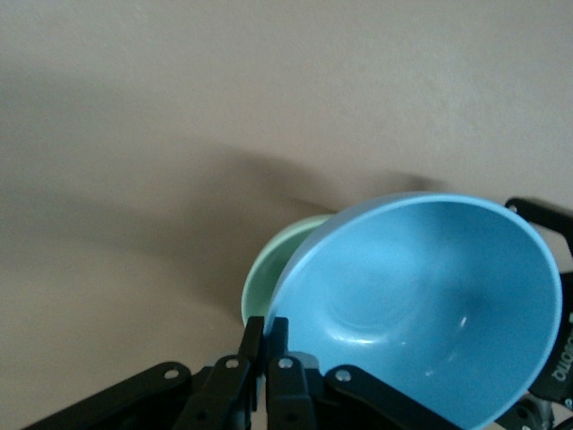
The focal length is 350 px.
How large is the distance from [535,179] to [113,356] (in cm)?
40.7

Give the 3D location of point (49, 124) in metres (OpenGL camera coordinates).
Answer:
(-0.170, 0.067, -0.244)

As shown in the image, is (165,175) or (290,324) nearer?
(290,324)

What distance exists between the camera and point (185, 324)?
0.311 m

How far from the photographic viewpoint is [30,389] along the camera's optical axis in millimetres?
317

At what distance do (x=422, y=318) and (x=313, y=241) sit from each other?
94 millimetres

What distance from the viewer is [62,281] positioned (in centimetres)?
28.5

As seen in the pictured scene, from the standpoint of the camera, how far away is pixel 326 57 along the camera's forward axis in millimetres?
248

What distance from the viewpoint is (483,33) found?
0.253 meters

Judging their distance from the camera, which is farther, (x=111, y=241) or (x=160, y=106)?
(x=111, y=241)

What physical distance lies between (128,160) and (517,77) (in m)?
0.304

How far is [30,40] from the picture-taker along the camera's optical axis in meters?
0.226

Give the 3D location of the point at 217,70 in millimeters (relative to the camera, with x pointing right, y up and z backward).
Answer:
(-51, 105, -243)

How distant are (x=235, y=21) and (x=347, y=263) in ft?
0.587

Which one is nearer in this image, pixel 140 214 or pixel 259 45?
pixel 259 45

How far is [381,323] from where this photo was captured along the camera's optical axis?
195 millimetres

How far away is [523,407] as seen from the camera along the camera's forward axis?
0.217 meters
